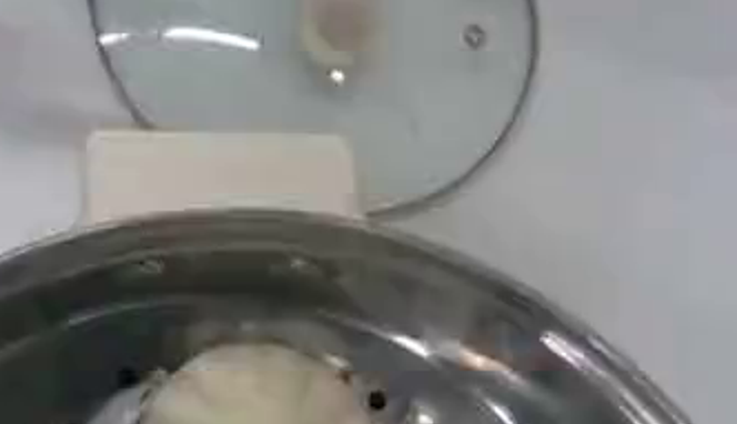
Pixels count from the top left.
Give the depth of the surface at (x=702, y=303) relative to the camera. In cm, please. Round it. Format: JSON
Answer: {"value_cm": 48}
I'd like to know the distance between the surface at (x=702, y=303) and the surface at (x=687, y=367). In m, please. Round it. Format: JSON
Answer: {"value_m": 0.04}
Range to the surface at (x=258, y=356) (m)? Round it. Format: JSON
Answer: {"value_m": 0.20}
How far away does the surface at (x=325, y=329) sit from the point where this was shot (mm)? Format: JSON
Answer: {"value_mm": 213}
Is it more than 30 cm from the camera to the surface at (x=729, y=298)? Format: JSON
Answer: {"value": true}
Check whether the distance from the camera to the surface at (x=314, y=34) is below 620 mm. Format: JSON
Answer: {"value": true}
